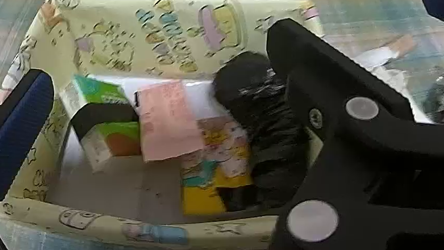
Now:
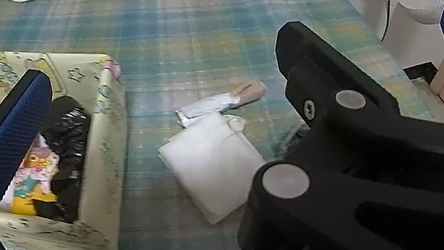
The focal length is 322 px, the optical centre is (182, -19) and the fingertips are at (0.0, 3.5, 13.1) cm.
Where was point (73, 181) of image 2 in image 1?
[279, 160]
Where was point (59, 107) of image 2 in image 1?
[239, 68]
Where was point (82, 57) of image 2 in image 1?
[277, 3]
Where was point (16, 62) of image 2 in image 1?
[185, 10]
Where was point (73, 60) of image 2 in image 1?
[267, 6]
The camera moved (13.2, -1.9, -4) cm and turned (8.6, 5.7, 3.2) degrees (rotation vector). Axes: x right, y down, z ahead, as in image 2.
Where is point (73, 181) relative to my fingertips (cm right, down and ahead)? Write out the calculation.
Match in image 1: (279, 160)
Lens distortion: too large to triangulate
Estimated depth ≈ 19.1 cm
Right of the camera ≈ -7.9 cm
Down from the camera ≈ 14.5 cm
Offset = (right, down, depth) - fingertips = (-7.9, 14.5, 19.1) - (0.0, 3.5, 13.1) = (-7.9, 11.0, 6.0) cm
Is that point where the fingertips would close? no
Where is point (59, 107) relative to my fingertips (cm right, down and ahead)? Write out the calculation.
Match in image 1: (239, 68)
Lens distortion: too large to triangulate
Estimated depth ≈ 24.0 cm
Right of the camera ≈ -10.3 cm
Down from the camera ≈ 10.5 cm
Offset = (right, down, depth) - fingertips = (-10.3, 10.5, 24.0) - (0.0, 3.5, 13.1) = (-10.3, 7.0, 10.9) cm
Is that point where the fingertips would close? no
